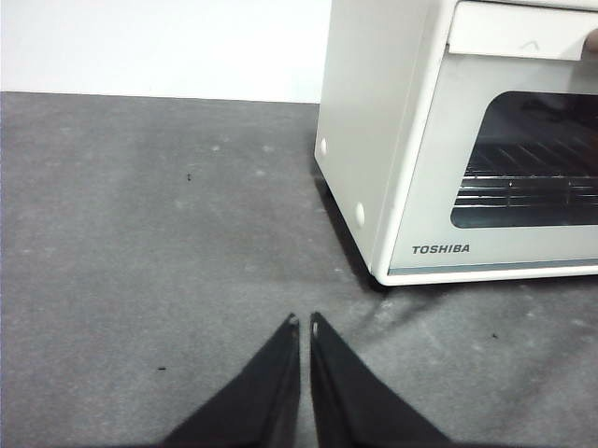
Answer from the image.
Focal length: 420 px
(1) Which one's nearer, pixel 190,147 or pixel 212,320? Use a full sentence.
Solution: Between pixel 212,320 and pixel 190,147, the nearer to the camera turns out to be pixel 212,320.
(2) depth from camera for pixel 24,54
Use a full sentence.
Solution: Pixel 24,54 is at a depth of 0.604 meters.
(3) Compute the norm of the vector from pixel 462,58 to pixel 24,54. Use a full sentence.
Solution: Between pixel 462,58 and pixel 24,54, the distance is 0.640 meters.
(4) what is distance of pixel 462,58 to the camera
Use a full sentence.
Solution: Pixel 462,58 sits 0.208 meters from the camera.
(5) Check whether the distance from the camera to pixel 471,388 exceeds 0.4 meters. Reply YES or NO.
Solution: NO.
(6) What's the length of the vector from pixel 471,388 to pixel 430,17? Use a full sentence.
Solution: Measured in 3D, the distance from pixel 471,388 to pixel 430,17 is 0.206 meters.
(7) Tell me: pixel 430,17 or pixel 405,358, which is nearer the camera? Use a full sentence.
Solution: The nearer to the camera, of pixel 430,17 and pixel 405,358, is pixel 430,17.
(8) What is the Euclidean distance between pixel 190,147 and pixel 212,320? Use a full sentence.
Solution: The 3D distance between pixel 190,147 and pixel 212,320 comes to 0.294 meters.
